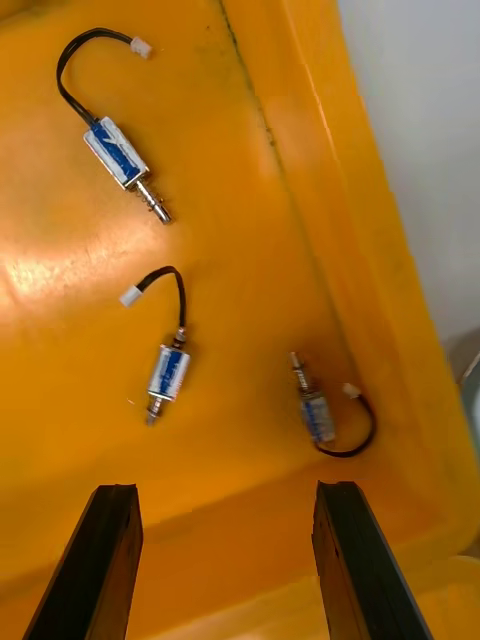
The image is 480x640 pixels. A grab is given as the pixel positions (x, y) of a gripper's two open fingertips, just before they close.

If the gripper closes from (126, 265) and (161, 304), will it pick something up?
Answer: Yes

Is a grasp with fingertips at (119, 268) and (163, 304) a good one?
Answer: Yes

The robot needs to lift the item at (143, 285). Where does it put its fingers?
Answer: [[123, 264], [163, 304]]

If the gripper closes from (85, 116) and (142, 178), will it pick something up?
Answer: No

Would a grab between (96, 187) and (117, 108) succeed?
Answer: Yes

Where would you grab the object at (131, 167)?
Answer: [[83, 173], [145, 122]]

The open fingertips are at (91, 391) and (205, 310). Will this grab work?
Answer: No

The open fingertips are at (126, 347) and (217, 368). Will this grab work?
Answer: Yes

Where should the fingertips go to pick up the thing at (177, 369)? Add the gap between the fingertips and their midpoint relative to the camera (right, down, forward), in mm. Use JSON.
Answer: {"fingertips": [[132, 374], [199, 391]], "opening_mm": 37, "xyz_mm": [-35, 39, 212]}

